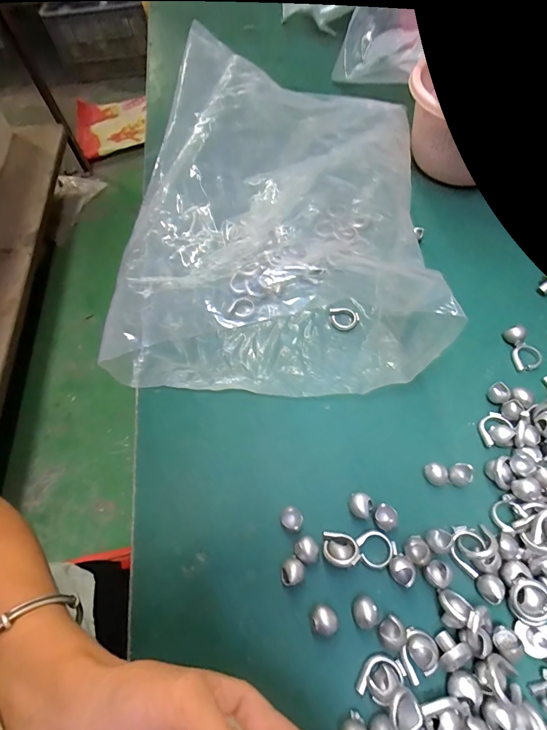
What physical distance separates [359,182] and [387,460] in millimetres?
221

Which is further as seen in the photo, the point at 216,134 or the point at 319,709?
the point at 216,134

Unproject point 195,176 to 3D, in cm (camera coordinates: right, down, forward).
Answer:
(-6.3, -15.1, 29.5)

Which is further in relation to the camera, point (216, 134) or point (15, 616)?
point (216, 134)

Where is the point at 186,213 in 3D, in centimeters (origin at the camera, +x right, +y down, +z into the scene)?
(-6.7, -11.6, 28.3)

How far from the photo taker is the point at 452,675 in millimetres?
214

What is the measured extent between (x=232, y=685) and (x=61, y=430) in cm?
105.3

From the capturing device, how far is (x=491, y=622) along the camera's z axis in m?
0.23

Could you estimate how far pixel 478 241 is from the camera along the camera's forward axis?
396 millimetres

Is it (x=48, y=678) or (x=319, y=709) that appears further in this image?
(x=319, y=709)

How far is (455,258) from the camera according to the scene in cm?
38.0

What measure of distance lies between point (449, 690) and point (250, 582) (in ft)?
0.42

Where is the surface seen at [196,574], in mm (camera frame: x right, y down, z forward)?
(-53, 142, 250)

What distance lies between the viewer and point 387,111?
0.43 meters

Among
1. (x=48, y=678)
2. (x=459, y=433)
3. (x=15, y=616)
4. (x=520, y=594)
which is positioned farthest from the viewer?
(x=459, y=433)

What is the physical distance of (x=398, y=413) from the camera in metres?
0.30

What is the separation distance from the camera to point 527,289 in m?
0.36

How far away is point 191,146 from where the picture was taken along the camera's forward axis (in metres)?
0.31

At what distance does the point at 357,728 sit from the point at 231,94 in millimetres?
481

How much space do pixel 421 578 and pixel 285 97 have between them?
1.508 feet

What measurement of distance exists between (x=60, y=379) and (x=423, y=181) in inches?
44.49

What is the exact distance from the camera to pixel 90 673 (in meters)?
0.17

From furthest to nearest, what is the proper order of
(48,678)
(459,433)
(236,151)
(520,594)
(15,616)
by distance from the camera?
(236,151), (459,433), (520,594), (15,616), (48,678)
